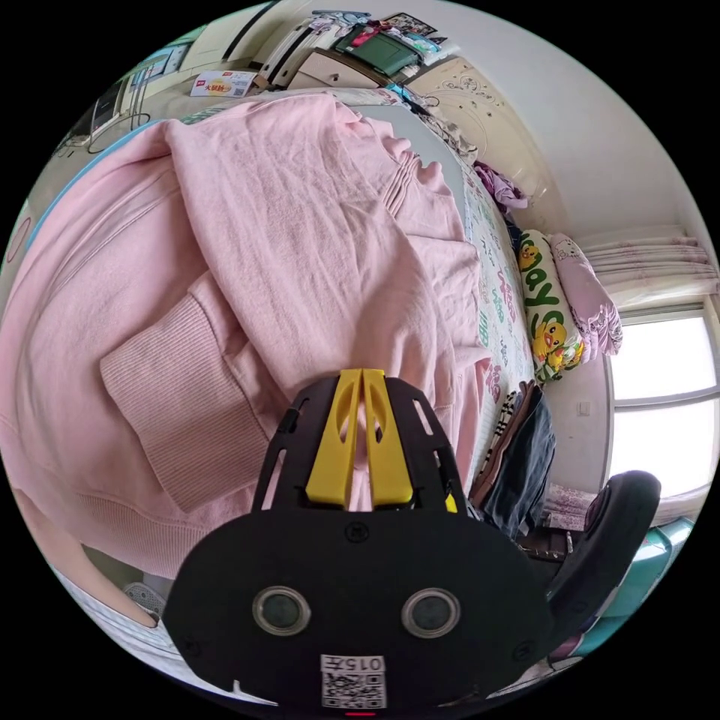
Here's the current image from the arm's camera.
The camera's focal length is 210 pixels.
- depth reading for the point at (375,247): 168 mm
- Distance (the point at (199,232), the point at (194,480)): 130 mm
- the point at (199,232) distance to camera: 80 mm
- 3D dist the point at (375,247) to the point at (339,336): 92 mm
